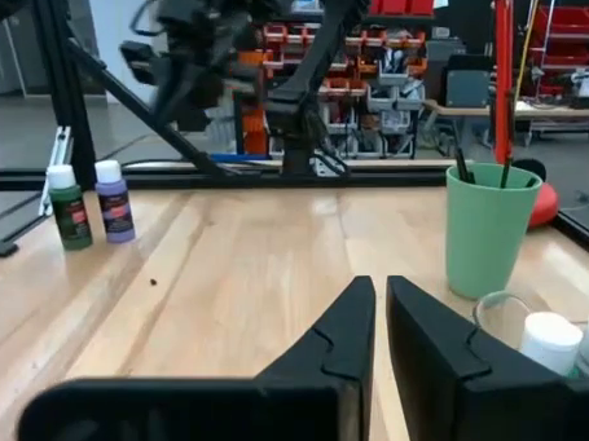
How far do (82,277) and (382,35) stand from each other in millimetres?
1936

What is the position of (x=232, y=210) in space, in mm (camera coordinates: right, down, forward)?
(-91, -16, 647)

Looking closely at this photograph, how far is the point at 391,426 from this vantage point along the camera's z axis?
0.912ft

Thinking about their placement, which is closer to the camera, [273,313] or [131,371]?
[131,371]

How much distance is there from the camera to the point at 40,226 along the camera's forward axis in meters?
0.607

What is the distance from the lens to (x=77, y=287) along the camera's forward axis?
45.9 cm

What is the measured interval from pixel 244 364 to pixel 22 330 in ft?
0.683

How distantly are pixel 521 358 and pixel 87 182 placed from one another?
0.781 m

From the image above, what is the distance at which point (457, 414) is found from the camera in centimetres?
5.7

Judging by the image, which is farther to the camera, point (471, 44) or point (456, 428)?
point (471, 44)

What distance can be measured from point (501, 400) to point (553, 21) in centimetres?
434.5

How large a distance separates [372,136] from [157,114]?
1.910 meters

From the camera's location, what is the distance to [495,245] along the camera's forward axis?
1.209 ft

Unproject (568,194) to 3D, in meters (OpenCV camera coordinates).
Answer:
(2.060, -0.195, 2.939)

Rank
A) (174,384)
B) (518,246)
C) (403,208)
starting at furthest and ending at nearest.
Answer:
(403,208) > (518,246) > (174,384)

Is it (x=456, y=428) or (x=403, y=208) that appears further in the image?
(x=403, y=208)

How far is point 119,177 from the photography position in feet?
1.748

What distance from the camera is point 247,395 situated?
35mm

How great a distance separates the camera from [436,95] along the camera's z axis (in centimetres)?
217.1

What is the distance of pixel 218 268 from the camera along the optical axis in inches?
19.11

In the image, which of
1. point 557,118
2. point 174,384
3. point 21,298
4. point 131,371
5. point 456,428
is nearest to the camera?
point 174,384

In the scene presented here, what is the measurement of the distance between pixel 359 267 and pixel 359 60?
1865 millimetres

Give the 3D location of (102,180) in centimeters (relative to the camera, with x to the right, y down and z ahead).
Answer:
(-22.7, -4.8, 52.4)
